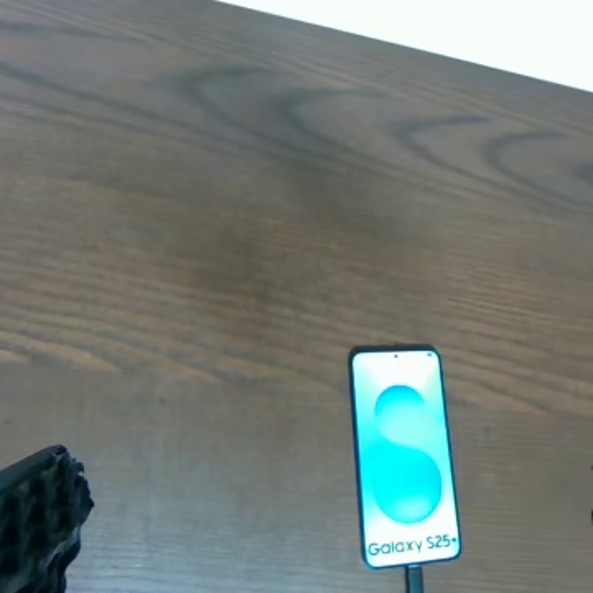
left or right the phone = right
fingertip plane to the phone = 25 centimetres
